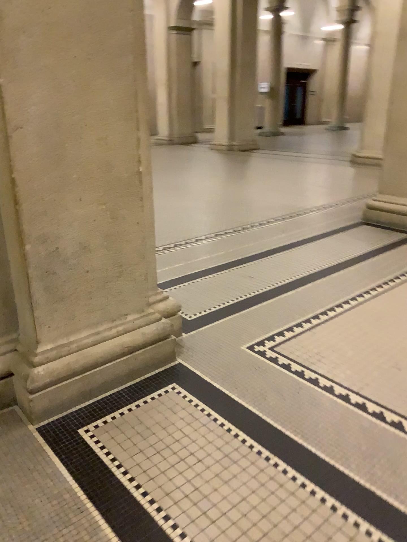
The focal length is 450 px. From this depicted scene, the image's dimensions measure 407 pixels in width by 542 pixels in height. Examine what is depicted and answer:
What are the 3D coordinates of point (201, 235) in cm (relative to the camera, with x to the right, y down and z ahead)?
(-1, -28, 427)

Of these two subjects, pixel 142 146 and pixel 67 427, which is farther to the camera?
pixel 142 146

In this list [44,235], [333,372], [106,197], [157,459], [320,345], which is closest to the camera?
[157,459]

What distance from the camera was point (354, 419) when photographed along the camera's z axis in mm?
1820

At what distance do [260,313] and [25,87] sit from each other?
1803mm

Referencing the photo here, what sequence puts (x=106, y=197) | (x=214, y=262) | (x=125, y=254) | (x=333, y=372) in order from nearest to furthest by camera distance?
(x=106, y=197) → (x=125, y=254) → (x=333, y=372) → (x=214, y=262)

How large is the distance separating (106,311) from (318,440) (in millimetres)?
1016

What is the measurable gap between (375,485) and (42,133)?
166 centimetres

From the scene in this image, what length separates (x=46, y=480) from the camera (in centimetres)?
152

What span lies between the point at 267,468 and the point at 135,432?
516mm

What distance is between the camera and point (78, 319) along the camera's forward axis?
6.24 ft

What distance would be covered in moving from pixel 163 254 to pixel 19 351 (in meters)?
1.96

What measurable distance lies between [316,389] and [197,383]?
1.75 feet

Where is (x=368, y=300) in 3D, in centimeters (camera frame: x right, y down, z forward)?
(108, 23, 293)

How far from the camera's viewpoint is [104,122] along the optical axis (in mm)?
1744

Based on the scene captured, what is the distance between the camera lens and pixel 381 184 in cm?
488

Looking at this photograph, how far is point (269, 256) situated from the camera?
3.75 m

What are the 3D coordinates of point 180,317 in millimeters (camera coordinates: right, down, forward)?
(-130, 306, 2623)

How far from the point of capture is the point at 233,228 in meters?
4.48

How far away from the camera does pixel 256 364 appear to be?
2.21 metres

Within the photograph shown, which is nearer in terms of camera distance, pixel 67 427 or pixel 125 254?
pixel 67 427

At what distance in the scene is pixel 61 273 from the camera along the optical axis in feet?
5.90
